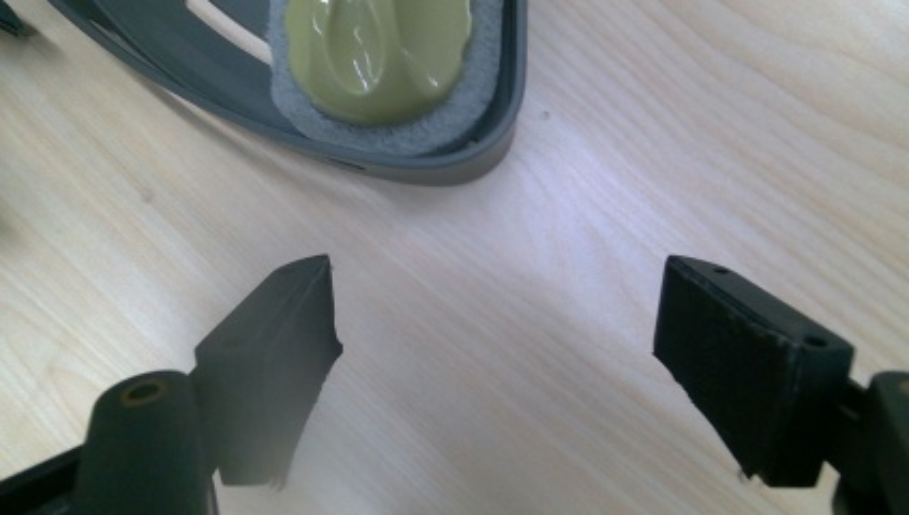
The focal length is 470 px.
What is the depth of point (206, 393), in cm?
6.7
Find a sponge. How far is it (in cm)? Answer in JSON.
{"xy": [436, 134], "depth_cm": 15.4}
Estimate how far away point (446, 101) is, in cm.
15.2
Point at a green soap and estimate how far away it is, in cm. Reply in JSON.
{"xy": [374, 48], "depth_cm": 13.8}
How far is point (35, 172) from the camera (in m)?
0.192
